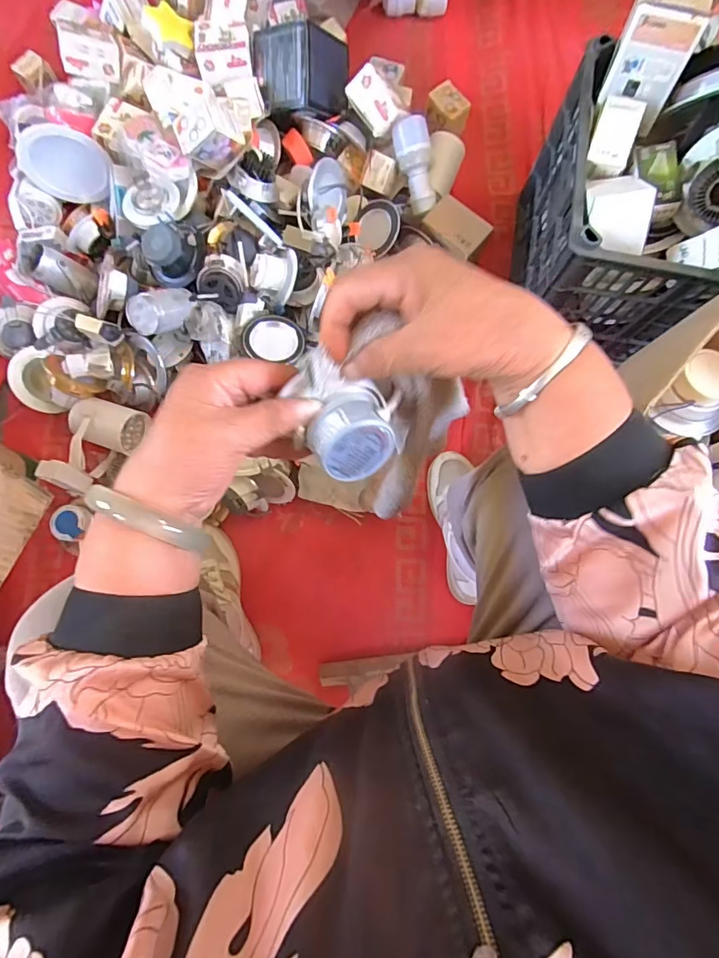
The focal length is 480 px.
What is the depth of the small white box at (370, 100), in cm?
77.1
